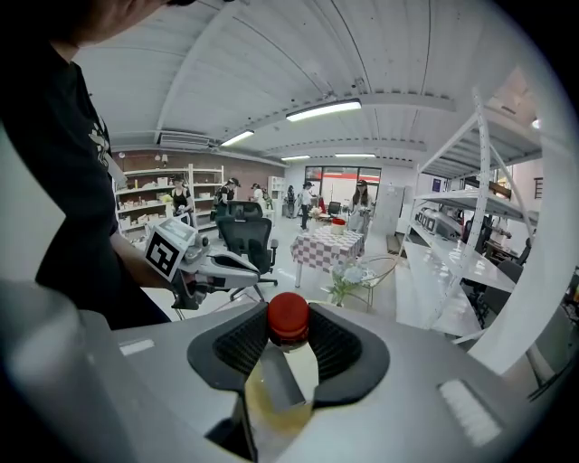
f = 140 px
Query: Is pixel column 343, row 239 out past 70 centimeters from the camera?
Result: Yes
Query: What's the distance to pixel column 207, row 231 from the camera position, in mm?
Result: 3901 millimeters
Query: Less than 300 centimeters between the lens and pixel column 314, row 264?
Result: Yes
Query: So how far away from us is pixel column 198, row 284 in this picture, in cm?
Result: 20 centimeters
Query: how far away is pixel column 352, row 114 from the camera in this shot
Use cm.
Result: 197 centimeters
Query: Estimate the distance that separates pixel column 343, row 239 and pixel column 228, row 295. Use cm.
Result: 162 centimeters
